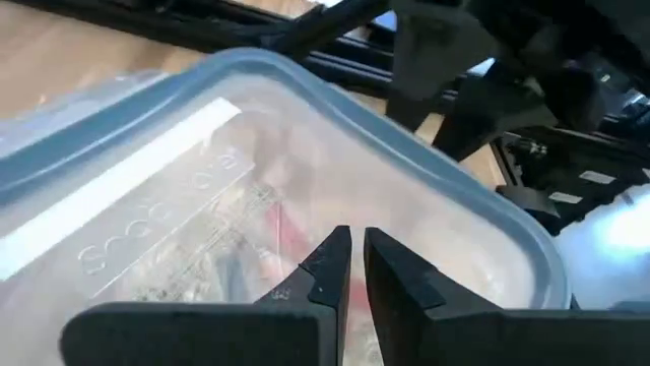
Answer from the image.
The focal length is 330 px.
Operator: Let me know the depth of pixel (425, 284). [centimetres] Just the number.
Robot: 6.7
Operator: Quick one: depth of pixel (398, 328) (centimetres)? Just the number.
Robot: 7.0
Operator: I need to know if pixel (587, 60) is closer than 40cm to the camera. Reply YES or NO.
Robot: YES
Operator: Pixel (119, 219) from pixel (73, 256), distance (centimetres)? Just the number.
Robot: 3.0
Operator: Does pixel (126, 185) sit beyond the 40cm mark from the camera? Reply YES or NO.
Robot: NO
